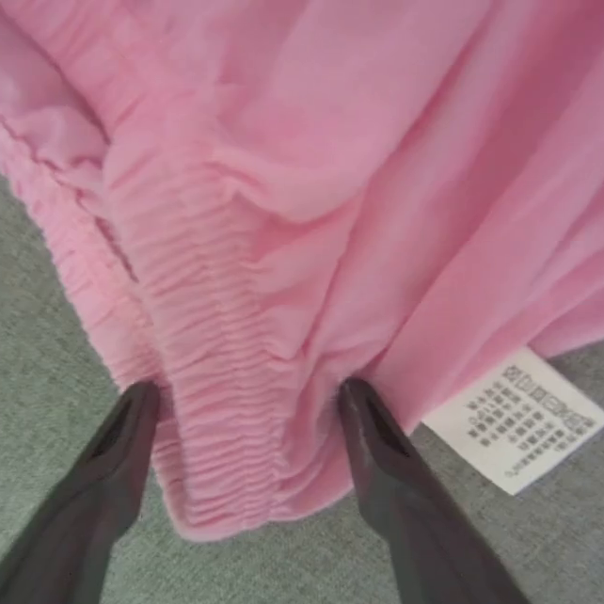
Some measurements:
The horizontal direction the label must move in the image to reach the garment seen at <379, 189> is left.
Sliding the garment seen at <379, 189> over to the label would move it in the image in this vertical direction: down.
